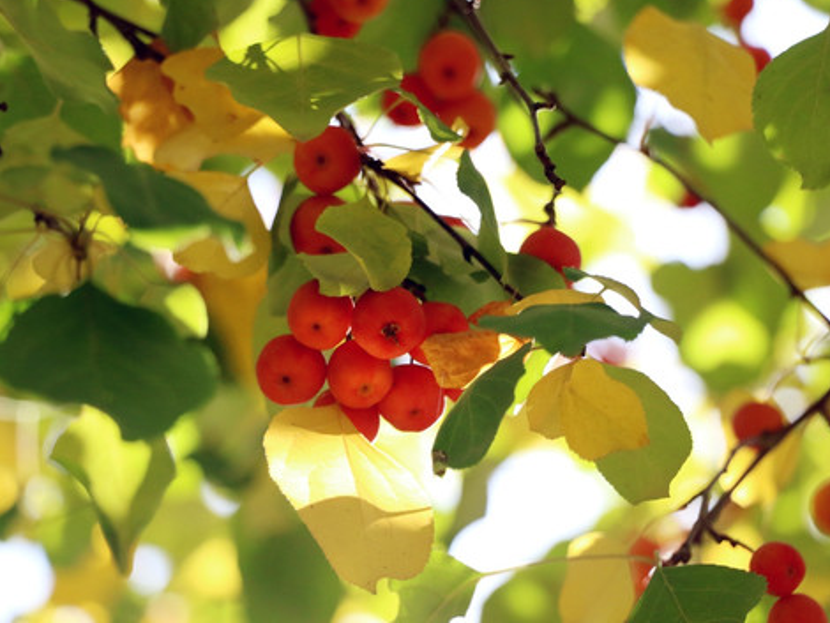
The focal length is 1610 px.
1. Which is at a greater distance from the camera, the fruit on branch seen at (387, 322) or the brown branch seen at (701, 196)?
My answer is the brown branch.
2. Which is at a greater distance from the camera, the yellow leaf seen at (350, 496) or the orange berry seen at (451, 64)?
My answer is the orange berry.
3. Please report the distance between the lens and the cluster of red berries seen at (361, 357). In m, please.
It's 0.263 meters away.
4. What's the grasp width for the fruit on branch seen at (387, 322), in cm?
I'd put it at 1.1 centimeters.
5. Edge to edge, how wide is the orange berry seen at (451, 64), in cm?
1.3 centimeters wide.
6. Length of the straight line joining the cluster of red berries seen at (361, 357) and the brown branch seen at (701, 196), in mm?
About 107 millimeters.
